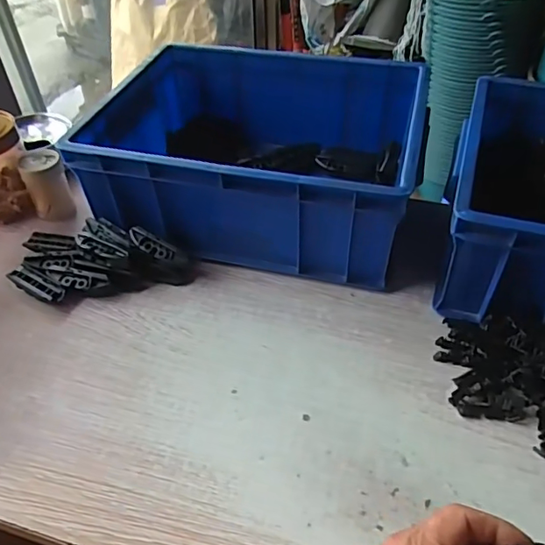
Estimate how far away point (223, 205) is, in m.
0.518
